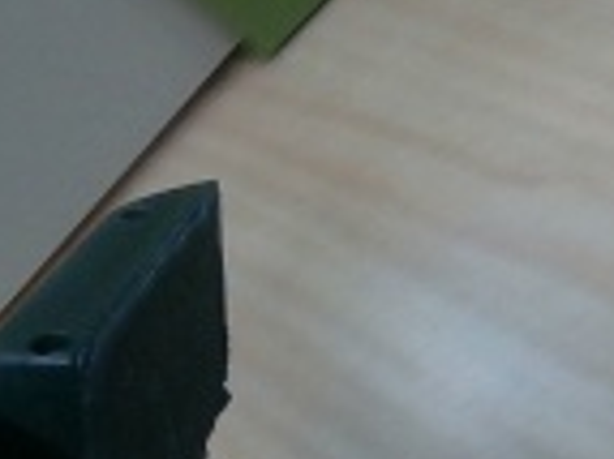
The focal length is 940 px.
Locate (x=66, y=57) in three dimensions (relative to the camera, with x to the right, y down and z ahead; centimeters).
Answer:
(-3.9, -2.8, 15.9)

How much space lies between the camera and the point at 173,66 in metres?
0.18

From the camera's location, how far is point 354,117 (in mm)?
185

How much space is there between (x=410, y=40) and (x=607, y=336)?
0.08m

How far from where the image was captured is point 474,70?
18.6cm

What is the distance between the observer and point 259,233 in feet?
0.57

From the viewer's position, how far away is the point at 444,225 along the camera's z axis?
16.5 cm

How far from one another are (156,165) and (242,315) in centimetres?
4.1

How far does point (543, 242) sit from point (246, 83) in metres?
0.07

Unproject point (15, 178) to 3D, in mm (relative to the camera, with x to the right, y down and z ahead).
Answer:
(-47, -9, 161)

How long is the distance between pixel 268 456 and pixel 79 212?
0.06 meters

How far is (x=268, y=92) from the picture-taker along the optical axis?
0.19m

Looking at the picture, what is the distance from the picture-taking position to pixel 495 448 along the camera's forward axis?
138mm

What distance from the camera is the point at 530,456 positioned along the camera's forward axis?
0.448 ft

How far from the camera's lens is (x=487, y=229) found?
0.16m

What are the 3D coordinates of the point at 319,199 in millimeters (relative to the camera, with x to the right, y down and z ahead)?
(3, -6, 174)
